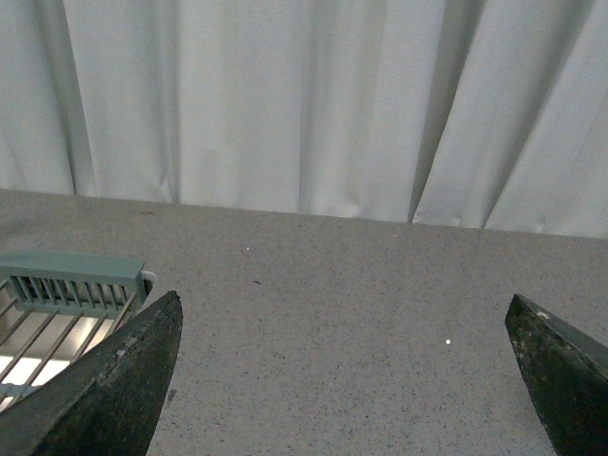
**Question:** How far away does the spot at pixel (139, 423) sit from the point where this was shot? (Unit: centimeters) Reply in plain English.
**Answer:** I'd say 7.9cm.

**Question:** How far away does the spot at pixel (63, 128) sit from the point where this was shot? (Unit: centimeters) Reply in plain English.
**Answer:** I'd say 62.1cm.

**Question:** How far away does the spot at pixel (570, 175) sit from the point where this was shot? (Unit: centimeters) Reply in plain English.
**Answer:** I'd say 59.4cm.

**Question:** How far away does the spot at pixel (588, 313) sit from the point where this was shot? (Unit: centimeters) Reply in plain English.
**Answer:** I'd say 49.8cm.

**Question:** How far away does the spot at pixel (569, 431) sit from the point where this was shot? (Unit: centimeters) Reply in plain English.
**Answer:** I'd say 7.8cm.

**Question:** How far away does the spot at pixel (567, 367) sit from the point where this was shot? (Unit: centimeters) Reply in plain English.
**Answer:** I'd say 7.7cm.

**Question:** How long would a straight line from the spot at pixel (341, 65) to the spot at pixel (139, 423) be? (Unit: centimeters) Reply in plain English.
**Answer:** It's about 52.6cm.

